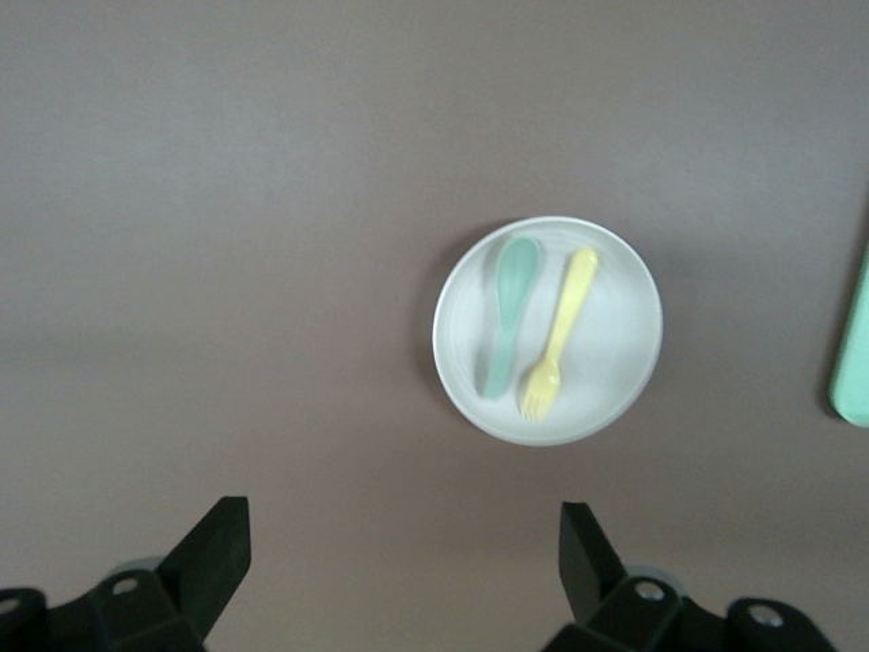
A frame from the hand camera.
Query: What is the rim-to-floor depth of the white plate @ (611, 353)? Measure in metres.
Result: 0.017
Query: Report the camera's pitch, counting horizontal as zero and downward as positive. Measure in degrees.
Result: 76
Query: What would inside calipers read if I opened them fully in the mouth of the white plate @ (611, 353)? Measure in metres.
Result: 0.195
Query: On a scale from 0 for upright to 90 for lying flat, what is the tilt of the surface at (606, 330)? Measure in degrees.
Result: 86
